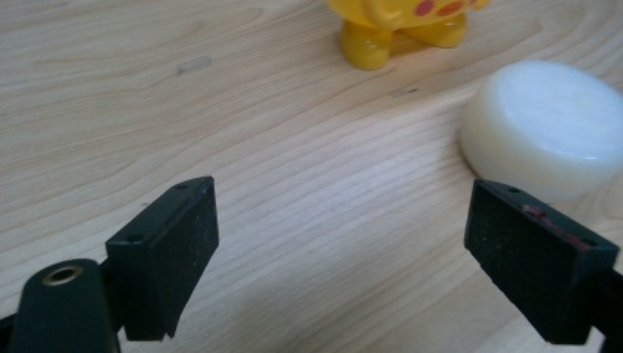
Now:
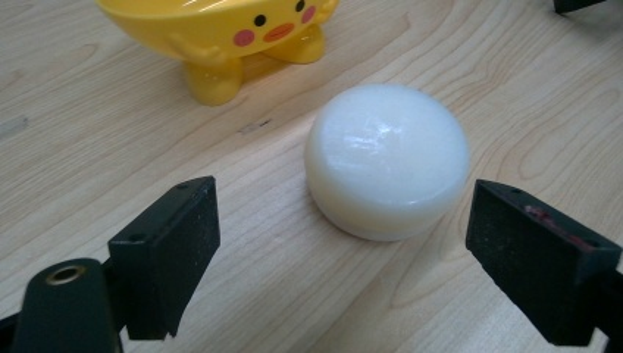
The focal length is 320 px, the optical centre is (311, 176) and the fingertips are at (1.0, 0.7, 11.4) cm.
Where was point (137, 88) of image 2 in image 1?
[298, 47]
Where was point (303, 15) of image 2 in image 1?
out of view
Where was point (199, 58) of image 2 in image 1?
[382, 20]
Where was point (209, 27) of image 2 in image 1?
out of view
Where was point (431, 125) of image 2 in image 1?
[603, 99]
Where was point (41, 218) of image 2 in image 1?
[228, 135]
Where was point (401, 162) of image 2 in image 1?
[576, 124]
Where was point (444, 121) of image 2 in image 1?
[614, 97]
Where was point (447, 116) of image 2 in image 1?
[615, 94]
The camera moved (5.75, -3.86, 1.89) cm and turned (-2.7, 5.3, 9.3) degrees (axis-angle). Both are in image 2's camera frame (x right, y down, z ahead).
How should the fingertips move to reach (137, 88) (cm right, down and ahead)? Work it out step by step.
Match in image 1: (298, 47)
Lens distortion: small
Without the rotation = (298, 47) rotated by (2.7, -5.3, -9.3) degrees = (245, 34)
Parallax in x = 245 - 137 = 108 px
Pixels from centre = 245 - 311 = -66 px
Depth = (focal length * move right - pixels from centre * move ahead) / parallax = (320 * 5.75 - (-66) * 1.89) / 108 = (1840 - (-124.74)) / 108 = 1964.74 / 108 = 18.2 cm
Right of the camera ≈ -10.1 cm
Down from the camera ≈ -5.0 cm
From the fingertips = (right, down, depth) - fingertips = (-10.1, -5.0, 18.2) - (1.0, 0.7, 11.4) = (-11.1, -5.7, 6.8) cm
Between the fingers? no
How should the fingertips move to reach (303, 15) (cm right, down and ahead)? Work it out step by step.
Match in image 1: out of view, so can't triangulate
Depth by eye ≈ 14.9 cm
Right of the camera = (x - centre x) * depth / focal length = (303 - 311) * 14.9 / 320 = -0.4 cm
Down from the camera = (y - centre y) * depth / focal length = (15 - 176) * 14.9 / 320 = -7.5 cm
From the fingertips = (right, down, depth) - fingertips = (-0.4, -7.5, 14.9) - (1.0, 0.7, 11.4) = (-1.4, -8.2, 3.5) cm
Between the fingers? no
